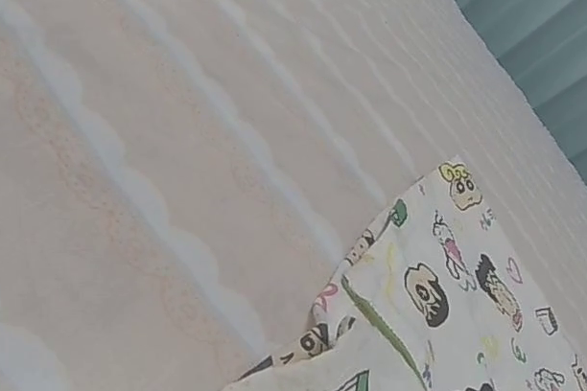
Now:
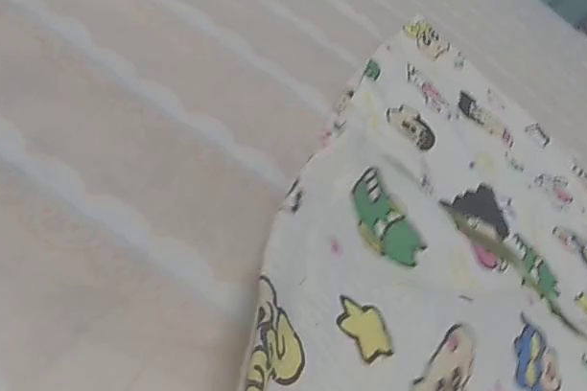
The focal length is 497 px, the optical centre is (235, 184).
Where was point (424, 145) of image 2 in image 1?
[434, 319]
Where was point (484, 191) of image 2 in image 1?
[486, 390]
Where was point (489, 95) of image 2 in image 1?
[509, 264]
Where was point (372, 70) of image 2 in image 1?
[398, 213]
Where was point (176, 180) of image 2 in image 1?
[125, 325]
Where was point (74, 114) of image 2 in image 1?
[20, 197]
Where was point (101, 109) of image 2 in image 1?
[59, 198]
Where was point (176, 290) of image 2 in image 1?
out of view
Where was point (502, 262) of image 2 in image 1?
out of view
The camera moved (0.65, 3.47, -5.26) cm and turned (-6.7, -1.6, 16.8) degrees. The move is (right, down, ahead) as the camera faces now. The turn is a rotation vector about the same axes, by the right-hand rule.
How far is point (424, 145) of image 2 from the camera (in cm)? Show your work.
Same point in image 1: (434, 319)
Lens distortion: too large to triangulate
Depth ≈ 28.6 cm
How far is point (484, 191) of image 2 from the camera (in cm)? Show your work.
Same point in image 1: (486, 390)
Lens distortion: too large to triangulate
Depth ≈ 28.7 cm
